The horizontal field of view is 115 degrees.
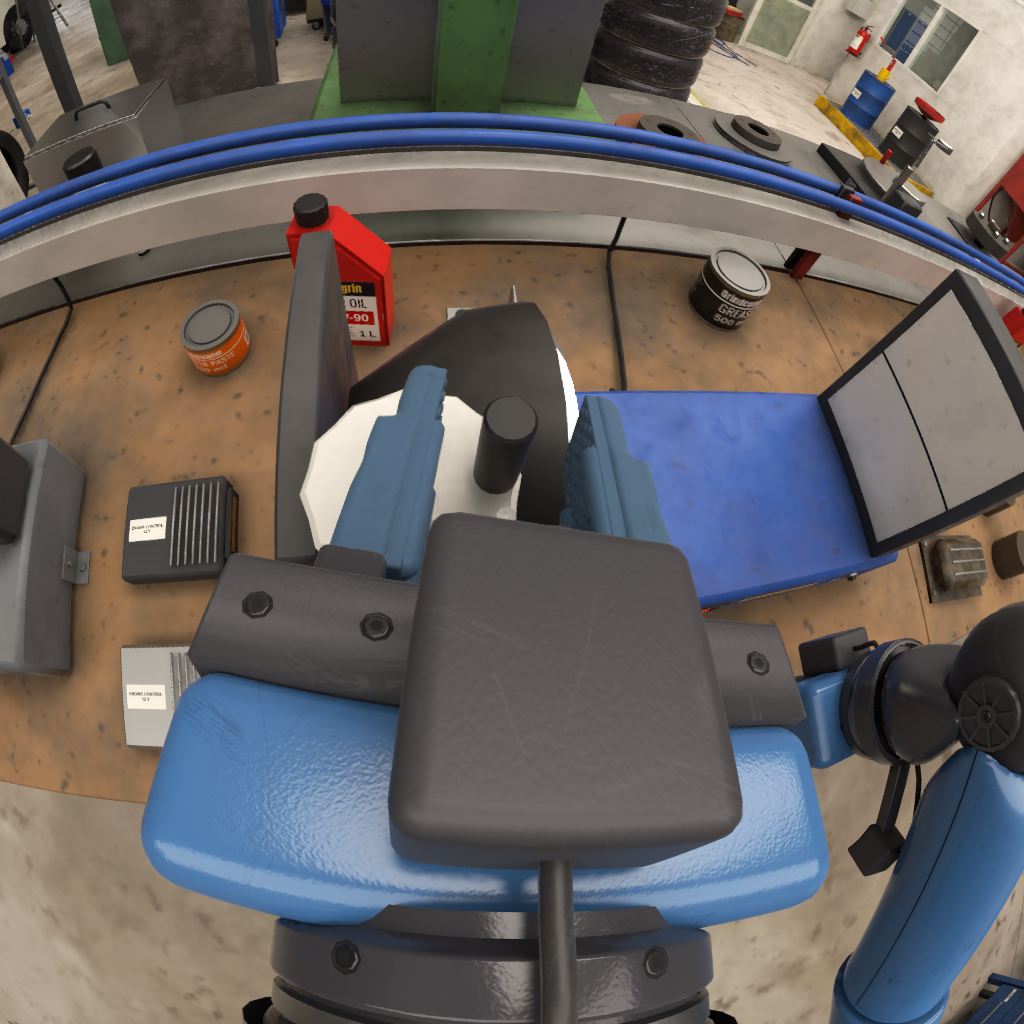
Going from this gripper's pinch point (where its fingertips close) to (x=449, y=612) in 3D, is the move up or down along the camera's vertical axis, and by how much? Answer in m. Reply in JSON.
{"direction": "down", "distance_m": 0.038}

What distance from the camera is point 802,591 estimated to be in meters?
0.579

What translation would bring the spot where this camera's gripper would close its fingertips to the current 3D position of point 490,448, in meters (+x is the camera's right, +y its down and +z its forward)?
(-0.005, 0.010, -0.008)

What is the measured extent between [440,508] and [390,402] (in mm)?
46

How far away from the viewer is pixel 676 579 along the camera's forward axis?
5.5 cm

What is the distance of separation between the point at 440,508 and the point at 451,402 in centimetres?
4.2

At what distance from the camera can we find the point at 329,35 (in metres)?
2.711

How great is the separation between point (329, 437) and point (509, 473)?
0.225 ft

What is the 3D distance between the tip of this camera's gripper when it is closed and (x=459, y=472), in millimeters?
32

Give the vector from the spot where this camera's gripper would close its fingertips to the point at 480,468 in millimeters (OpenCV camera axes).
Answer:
(-9, 15, 9)

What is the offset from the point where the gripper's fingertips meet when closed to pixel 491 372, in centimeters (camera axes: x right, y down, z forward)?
(-0.9, -4.3, 9.9)

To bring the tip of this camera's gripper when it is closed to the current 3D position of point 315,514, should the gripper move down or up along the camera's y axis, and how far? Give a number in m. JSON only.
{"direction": "down", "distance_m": 0.030}

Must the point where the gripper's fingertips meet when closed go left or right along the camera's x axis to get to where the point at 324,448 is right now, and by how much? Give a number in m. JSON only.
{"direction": "left", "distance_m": 0.066}

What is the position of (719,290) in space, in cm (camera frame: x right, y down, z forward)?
(29.7, -31.7, 64.4)

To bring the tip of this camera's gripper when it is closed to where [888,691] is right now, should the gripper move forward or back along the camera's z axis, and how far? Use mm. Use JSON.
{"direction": "forward", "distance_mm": 31}

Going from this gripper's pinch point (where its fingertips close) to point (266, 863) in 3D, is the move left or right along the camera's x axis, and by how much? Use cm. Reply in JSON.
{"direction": "left", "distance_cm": 2.5}

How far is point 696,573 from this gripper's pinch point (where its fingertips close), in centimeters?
37.0

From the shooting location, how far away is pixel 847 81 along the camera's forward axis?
141.89 inches

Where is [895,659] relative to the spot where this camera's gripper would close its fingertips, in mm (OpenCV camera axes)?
(195, 103, 44)

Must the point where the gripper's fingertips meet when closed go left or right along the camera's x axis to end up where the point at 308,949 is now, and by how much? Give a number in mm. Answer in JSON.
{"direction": "left", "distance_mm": 21}
